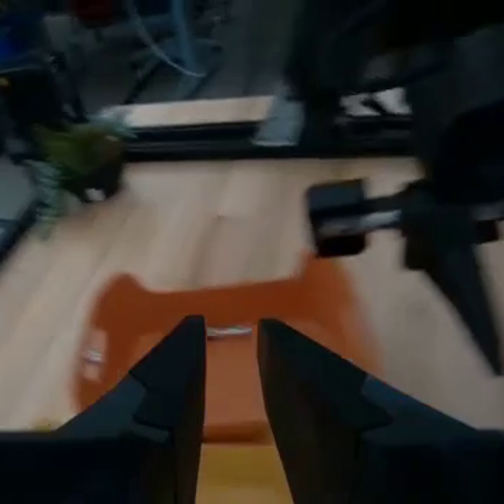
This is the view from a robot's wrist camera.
[INFO] the orange tray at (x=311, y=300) side relative to gripper (left/right): Right.
[INFO] the orange tray axial distance ahead of gripper: 25.3 cm.
